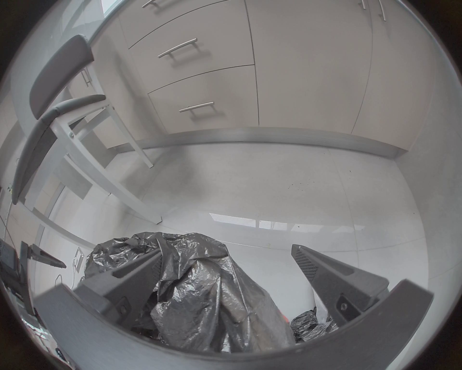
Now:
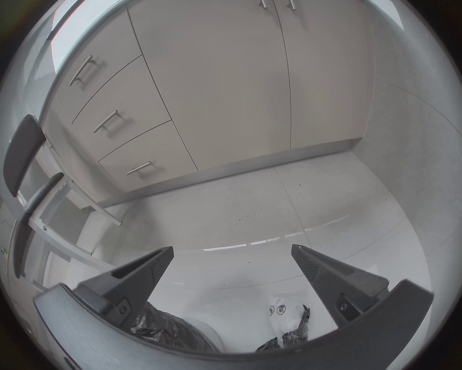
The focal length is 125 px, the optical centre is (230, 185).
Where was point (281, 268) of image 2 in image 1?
[326, 240]
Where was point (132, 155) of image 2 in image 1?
[194, 91]
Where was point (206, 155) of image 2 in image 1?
[275, 111]
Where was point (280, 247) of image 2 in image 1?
[328, 221]
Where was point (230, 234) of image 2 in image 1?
[280, 195]
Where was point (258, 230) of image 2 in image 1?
[309, 199]
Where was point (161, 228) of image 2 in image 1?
[202, 176]
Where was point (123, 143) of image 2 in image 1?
[187, 77]
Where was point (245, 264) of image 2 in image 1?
[293, 228]
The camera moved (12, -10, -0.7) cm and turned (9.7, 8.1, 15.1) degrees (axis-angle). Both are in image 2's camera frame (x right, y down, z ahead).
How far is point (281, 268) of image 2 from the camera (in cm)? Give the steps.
Match in image 1: (326, 240)
Lens distortion: too large to triangulate
Depth by eye ≈ 29.2 cm
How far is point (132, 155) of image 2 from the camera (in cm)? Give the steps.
Match in image 1: (194, 91)
Lens distortion: too large to triangulate
Depth by eye ≈ 40.2 cm
